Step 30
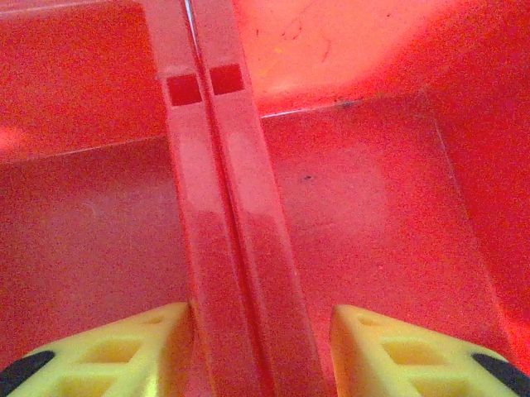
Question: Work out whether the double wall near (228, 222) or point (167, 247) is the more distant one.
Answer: Point (167, 247)

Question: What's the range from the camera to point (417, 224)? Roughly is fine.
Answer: ~15 cm

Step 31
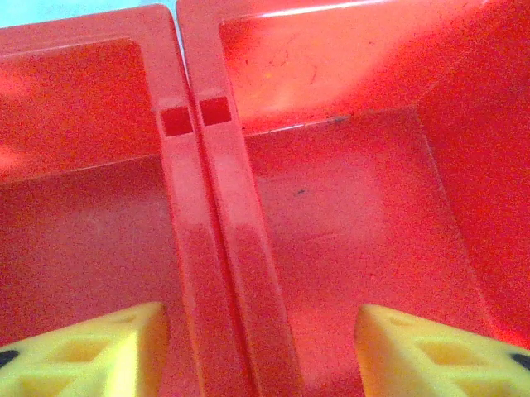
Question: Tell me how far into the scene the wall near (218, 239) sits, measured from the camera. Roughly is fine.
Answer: ~7 cm

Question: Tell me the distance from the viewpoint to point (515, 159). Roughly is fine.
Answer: ~12 cm

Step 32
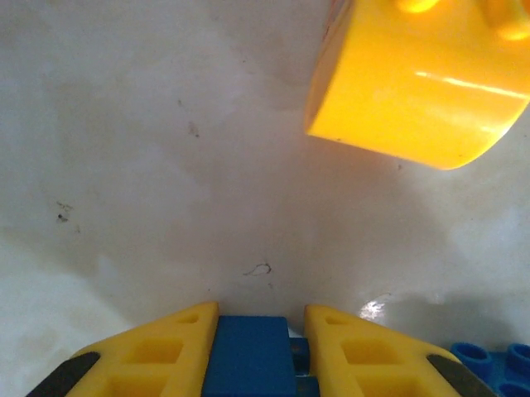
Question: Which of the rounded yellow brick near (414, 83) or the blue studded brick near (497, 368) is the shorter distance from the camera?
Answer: The rounded yellow brick

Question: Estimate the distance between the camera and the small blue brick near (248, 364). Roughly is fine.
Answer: ~7 cm

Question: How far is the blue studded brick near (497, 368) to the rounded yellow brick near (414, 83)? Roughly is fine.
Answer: ~8 cm

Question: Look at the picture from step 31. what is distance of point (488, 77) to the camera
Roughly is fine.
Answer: ~12 cm

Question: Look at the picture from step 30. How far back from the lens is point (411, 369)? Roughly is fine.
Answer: ~6 cm

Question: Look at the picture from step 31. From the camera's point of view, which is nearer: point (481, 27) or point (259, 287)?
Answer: Point (259, 287)

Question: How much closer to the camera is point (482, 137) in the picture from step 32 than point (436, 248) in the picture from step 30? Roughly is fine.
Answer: 9 cm

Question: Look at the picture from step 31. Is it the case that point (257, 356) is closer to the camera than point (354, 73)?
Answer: Yes

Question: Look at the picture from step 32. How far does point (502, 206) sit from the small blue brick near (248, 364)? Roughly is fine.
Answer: ~8 cm

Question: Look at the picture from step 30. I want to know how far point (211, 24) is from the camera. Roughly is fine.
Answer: ~8 cm

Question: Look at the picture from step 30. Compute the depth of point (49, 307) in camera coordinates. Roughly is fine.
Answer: ~13 cm

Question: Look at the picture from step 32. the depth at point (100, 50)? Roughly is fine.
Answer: ~8 cm

